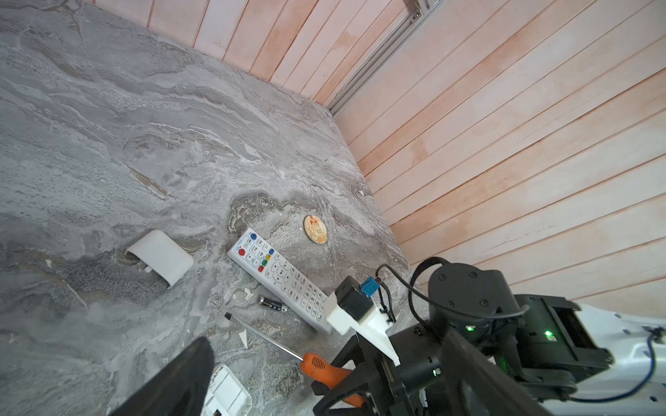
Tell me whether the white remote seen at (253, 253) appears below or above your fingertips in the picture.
Above
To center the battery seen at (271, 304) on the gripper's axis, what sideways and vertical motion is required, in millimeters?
Left 68 millimeters, down 149 millimeters
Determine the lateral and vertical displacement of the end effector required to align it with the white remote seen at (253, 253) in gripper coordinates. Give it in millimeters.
Left 95 millimeters, down 98 millimeters
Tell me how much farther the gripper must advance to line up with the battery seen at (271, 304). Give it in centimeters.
Approx. 16.6 centimeters
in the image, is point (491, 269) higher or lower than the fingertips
Higher
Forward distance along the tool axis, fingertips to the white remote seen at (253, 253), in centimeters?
Approx. 20.0 centimeters
